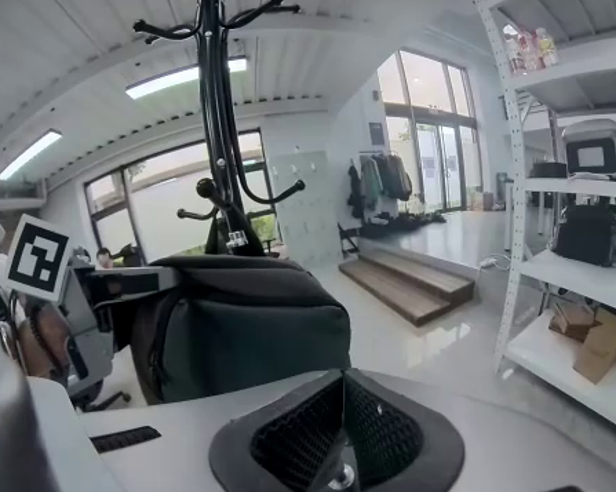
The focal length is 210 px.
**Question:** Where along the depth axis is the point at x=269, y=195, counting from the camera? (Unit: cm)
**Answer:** about 390.5cm

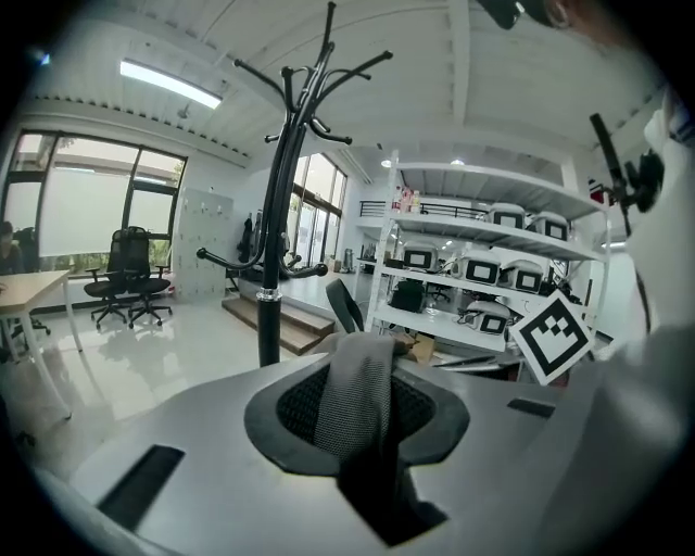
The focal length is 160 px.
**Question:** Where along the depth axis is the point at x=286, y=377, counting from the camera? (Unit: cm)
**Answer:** about 7.3cm

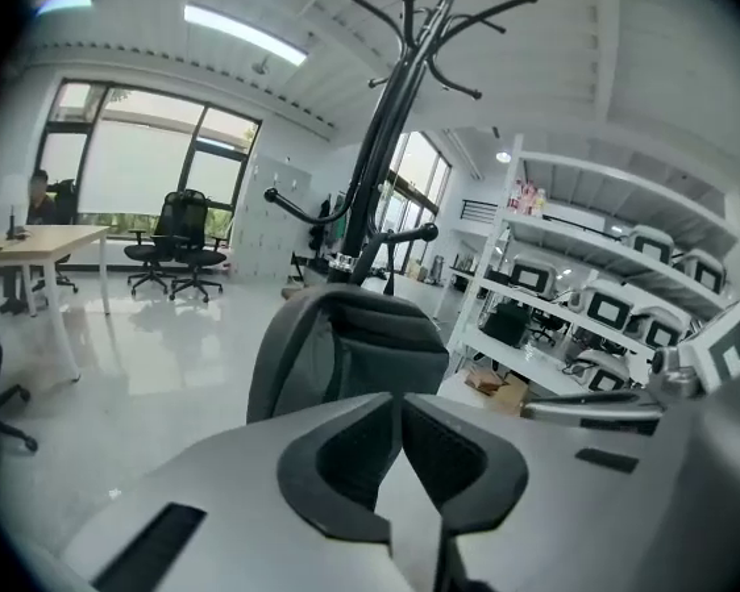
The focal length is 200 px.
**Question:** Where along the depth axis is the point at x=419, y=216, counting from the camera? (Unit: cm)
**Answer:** about 558.7cm

